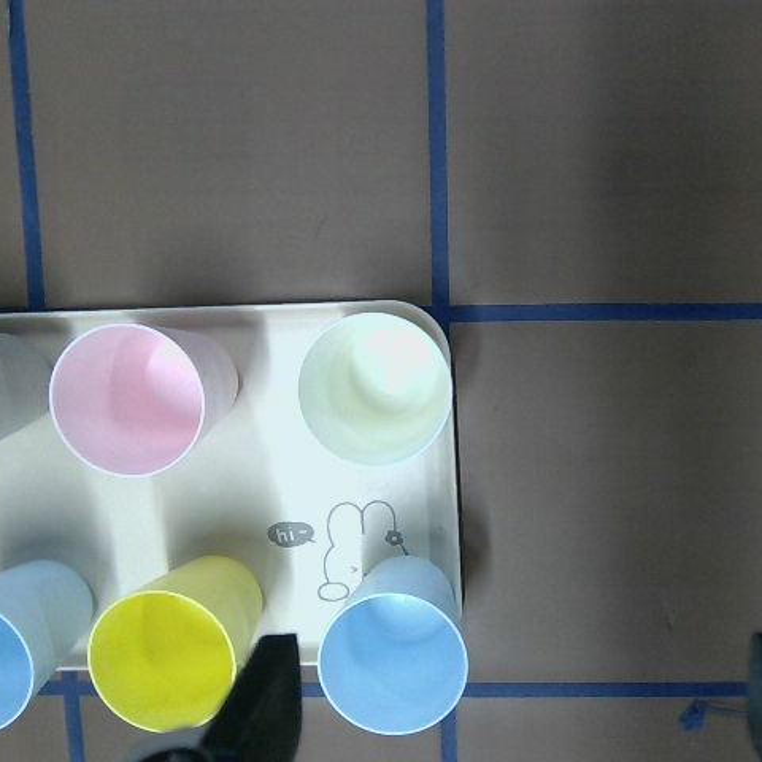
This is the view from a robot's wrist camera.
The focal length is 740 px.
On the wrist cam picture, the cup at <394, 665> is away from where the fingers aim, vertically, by 14 cm down.
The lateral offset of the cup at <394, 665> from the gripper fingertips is 6 cm left.
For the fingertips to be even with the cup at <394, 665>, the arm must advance 25 cm.
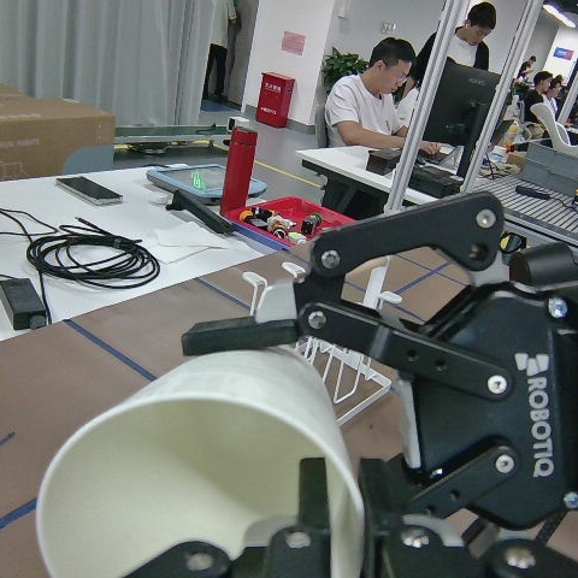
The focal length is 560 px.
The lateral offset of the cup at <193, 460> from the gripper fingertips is 6 cm left.
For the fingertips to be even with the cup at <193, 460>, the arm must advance 5 cm.
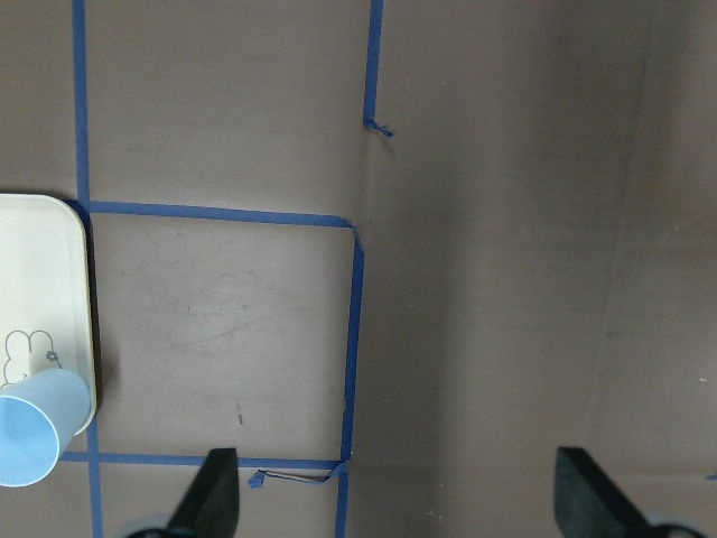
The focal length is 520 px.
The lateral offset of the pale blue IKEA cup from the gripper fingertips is 26 cm left.
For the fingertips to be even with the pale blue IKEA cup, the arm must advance 23 cm.
